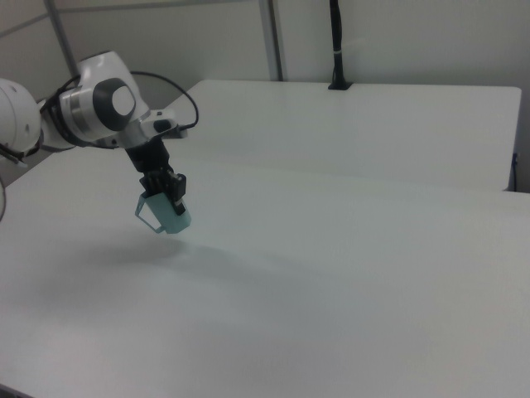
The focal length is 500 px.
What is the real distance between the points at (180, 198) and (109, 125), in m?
0.261
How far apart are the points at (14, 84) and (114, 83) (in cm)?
23.8
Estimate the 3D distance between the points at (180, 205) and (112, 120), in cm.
27.4
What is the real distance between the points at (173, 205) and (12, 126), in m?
0.476
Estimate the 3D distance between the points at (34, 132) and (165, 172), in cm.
36.0
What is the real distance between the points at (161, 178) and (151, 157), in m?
0.057
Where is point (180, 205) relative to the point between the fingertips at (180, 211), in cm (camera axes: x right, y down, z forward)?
0.5, -1.3, -2.1
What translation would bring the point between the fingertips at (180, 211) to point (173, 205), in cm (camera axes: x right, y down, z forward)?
-1.1, -1.3, -2.0
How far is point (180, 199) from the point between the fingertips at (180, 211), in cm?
3.5
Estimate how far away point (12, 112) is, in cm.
63.7
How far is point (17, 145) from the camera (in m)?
0.665
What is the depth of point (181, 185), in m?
1.042
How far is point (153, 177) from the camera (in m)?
1.058
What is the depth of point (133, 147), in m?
0.999
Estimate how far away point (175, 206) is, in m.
1.083
